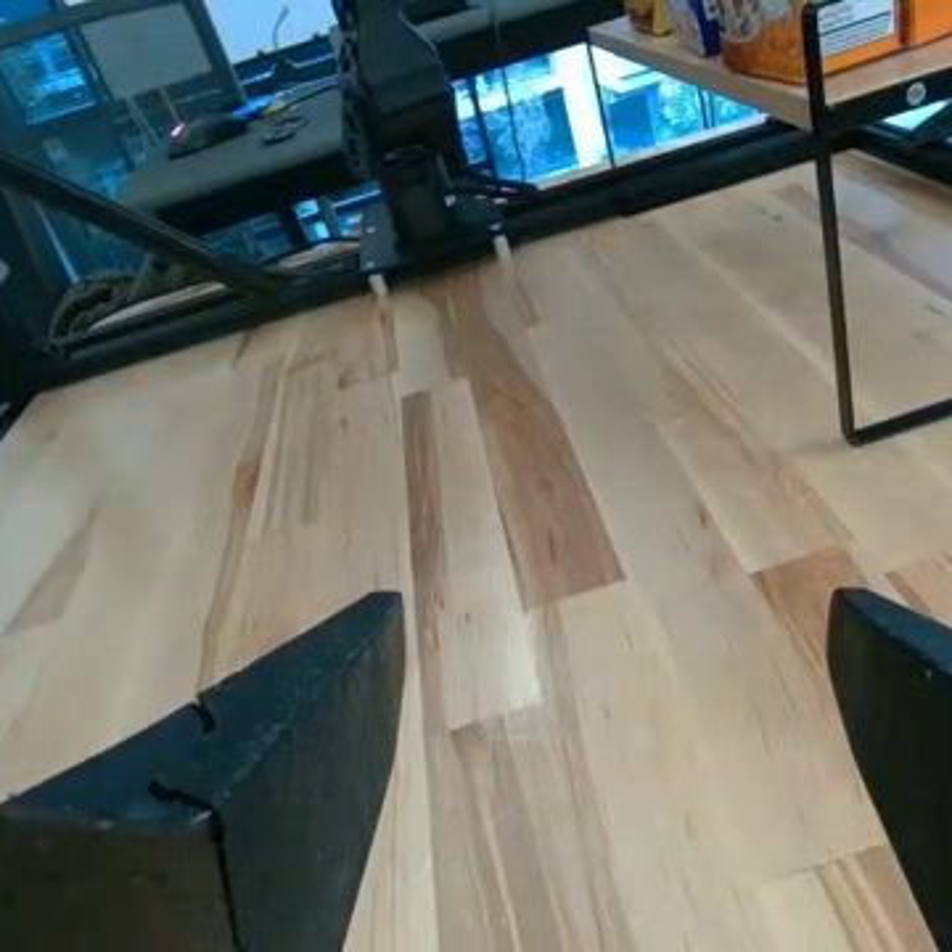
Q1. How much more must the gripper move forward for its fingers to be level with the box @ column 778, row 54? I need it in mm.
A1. 284 mm in the pointing direction.

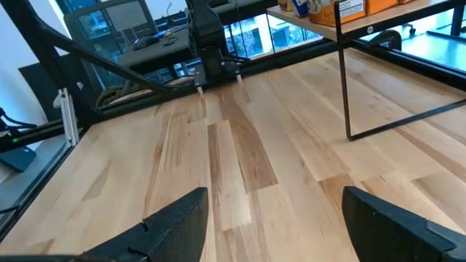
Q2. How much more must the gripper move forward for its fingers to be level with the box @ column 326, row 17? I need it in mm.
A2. 285 mm in the pointing direction.

